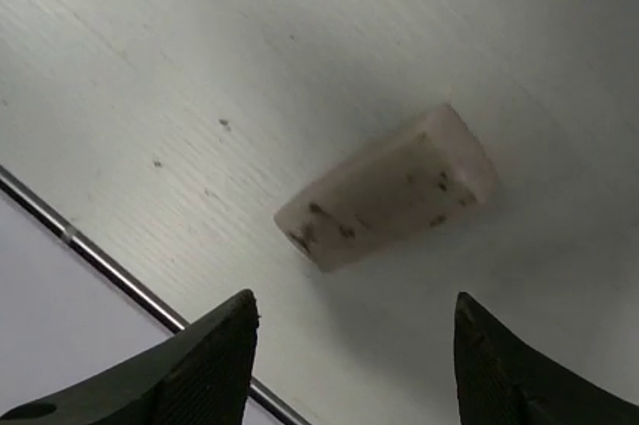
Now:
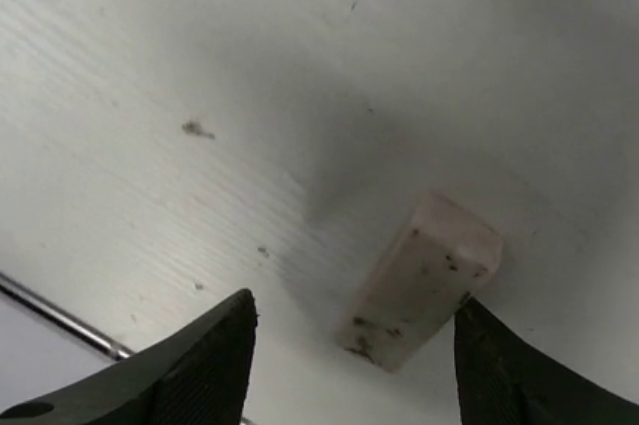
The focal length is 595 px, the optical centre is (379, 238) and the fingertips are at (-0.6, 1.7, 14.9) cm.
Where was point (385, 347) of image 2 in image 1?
[330, 244]
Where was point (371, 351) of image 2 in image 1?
[313, 244]
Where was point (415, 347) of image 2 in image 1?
[362, 253]
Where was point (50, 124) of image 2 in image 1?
out of view
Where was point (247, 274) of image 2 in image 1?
[206, 149]
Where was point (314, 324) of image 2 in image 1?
[261, 202]
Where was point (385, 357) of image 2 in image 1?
[324, 254]
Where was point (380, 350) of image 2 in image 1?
[323, 245]
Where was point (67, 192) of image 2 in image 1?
[33, 38]
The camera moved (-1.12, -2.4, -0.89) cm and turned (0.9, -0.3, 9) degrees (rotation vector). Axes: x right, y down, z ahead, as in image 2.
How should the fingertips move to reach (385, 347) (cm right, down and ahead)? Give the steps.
Same point in image 1: (330, 244)
Lens distortion: small
With the camera's turn undone = (330, 244) rotated by (-0.9, 0.3, -9) degrees = (335, 261)
Disparity in y = 261 - 347 = -86 px
Pixels from centre = 261 - 238 = 23 px
Depth = (focal length * move down - pixels from centre * move ahead) / disparity = (595 * (-2.4) - 23 * (-0.89)) / (-86) = (-1428 - (-20.47)) / (-86) = -1407.53 / (-86) = 16.4 cm
Right of the camera = (x - centre x) * depth / focal length = (385 - 379) * 16.4 / 595 = 0.2 cm
Down from the camera = (y - centre y) * depth / focal length = (347 - 238) * 16.4 / 595 = 3.0 cm
From the fingertips = (right, down, depth) - fingertips = (0.2, 3.0, 16.4) - (-0.6, 1.7, 14.9) = (0.8, 1.3, 1.5) cm
Between the fingers? no
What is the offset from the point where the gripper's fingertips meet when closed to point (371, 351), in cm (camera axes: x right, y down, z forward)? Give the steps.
Same point in image 1: (313, 244)
Lens distortion: small
With the camera's turn undone = (313, 244) rotated by (-0.9, 0.3, -9) degrees = (319, 263)
Disparity in y = 263 - 351 = -88 px
Pixels from centre = 263 - 238 = 25 px
Depth = (focal length * move down - pixels from centre * move ahead) / disparity = (595 * (-2.4) - 25 * (-0.89)) / (-88) = (-1428 - (-22.25)) / (-88) = -1405.75 / (-88) = 16.0 cm
Right of the camera = (x - centre x) * depth / focal length = (371 - 379) * 16.0 / 595 = -0.2 cm
Down from the camera = (y - centre y) * depth / focal length = (351 - 238) * 16.0 / 595 = 3.0 cm
From the fingertips = (right, down, depth) - fingertips = (-0.2, 3.0, 16.0) - (-0.6, 1.7, 14.9) = (0.4, 1.3, 1.1) cm
Between the fingers? maybe
